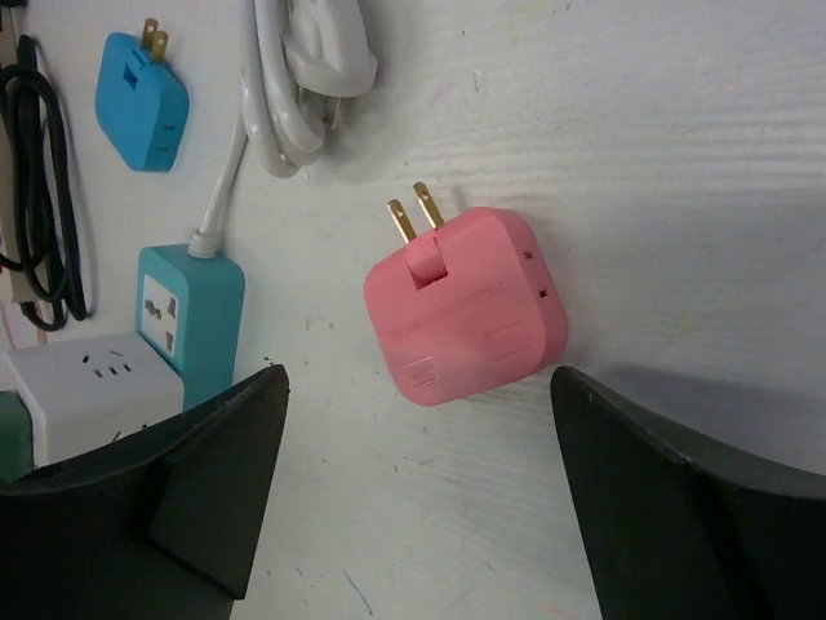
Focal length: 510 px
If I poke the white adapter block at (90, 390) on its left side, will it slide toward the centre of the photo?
Yes
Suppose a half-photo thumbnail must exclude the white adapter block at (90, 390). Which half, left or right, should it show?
Right
